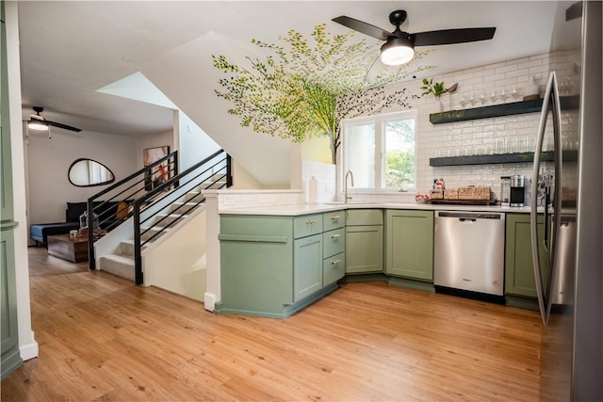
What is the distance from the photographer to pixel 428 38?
2217mm

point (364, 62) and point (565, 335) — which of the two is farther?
point (364, 62)

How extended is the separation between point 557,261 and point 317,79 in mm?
3252

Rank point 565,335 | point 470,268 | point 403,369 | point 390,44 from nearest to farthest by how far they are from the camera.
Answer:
point 565,335
point 403,369
point 390,44
point 470,268

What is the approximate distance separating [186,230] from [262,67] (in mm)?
2188

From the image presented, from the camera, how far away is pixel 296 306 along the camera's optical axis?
8.49 feet

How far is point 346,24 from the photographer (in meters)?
2.03

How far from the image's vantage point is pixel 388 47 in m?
2.19

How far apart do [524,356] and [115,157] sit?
8438mm

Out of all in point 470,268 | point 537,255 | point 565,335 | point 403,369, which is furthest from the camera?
point 470,268

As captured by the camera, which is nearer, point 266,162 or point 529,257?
point 529,257

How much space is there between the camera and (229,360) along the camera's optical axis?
1852mm

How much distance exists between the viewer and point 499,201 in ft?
10.5

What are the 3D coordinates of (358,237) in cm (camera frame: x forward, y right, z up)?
(329, 63, -41)

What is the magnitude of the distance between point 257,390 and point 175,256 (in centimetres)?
252

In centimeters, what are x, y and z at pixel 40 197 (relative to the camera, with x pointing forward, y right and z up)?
(621, -546, 8)

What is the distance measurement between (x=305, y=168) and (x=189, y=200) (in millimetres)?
2000

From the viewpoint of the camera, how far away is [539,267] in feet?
3.71

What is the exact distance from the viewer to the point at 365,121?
4.12m

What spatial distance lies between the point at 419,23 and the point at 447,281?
2.37m

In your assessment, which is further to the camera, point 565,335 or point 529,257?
point 529,257

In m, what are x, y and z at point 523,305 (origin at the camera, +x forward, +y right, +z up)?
(2.62, 1.97, -0.93)

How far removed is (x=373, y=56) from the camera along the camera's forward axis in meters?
3.09
